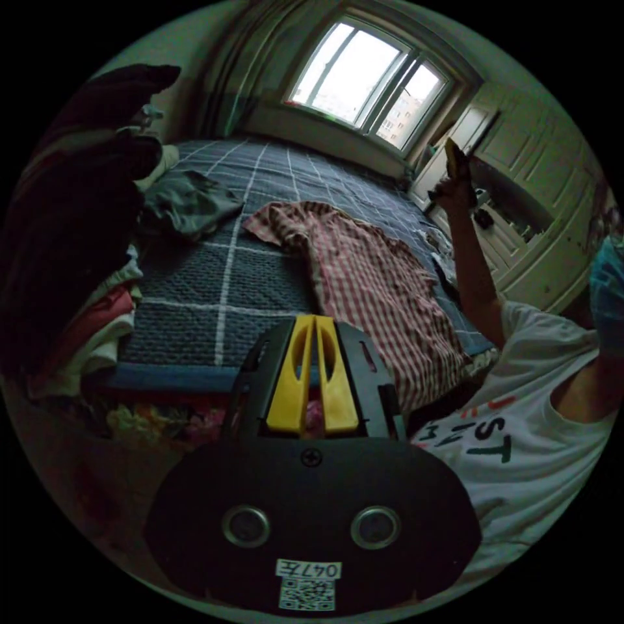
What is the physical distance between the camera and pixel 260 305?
355 millimetres

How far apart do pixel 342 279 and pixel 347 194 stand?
91.8 cm

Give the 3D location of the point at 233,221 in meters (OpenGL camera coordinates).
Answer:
(-0.241, 0.283, -0.470)

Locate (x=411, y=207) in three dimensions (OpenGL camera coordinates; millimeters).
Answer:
(1137, 1274, -1743)

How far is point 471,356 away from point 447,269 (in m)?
0.544

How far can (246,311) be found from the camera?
0.336 meters

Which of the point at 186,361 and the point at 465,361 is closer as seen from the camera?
the point at 186,361

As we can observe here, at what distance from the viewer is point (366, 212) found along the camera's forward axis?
99.5 centimetres

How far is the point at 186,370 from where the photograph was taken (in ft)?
0.756

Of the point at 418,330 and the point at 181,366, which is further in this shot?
the point at 418,330

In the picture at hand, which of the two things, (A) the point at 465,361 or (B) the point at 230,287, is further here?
(A) the point at 465,361

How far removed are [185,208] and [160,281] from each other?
0.678 feet

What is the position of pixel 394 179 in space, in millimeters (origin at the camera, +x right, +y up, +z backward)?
(1148, 1952, -2013)

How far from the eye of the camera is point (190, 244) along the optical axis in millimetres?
361

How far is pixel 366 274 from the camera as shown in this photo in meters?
0.574

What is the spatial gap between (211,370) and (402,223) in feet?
4.957

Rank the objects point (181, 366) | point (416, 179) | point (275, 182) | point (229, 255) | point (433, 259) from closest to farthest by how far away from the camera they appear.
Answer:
point (181, 366)
point (229, 255)
point (275, 182)
point (433, 259)
point (416, 179)

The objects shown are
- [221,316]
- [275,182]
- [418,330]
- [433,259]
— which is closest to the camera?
[221,316]

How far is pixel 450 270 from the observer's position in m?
0.907

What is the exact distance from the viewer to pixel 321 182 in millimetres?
989

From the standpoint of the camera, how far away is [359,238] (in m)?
0.680

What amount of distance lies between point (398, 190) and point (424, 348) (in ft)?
8.298

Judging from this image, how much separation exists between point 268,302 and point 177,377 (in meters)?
0.219
